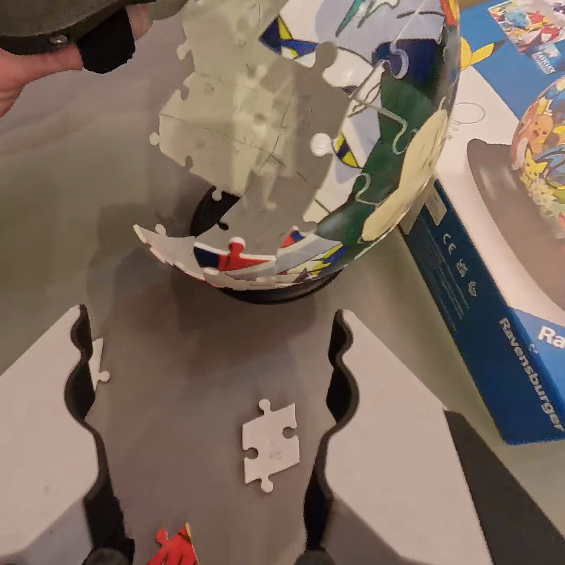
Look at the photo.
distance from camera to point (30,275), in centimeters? 22.2
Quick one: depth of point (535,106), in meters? 0.204
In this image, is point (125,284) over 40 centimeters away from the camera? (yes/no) No
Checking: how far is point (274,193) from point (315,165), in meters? 0.015
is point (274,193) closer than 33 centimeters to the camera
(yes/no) Yes
